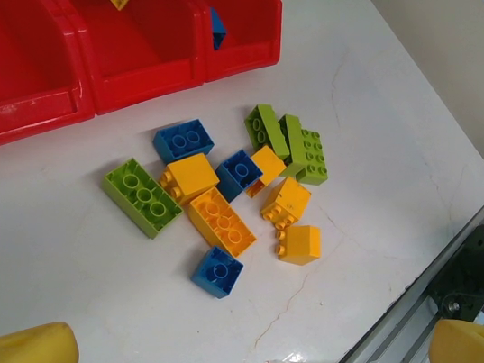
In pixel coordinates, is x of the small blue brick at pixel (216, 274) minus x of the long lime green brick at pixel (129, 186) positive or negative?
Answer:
positive
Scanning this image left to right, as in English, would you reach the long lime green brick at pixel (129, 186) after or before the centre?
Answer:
before
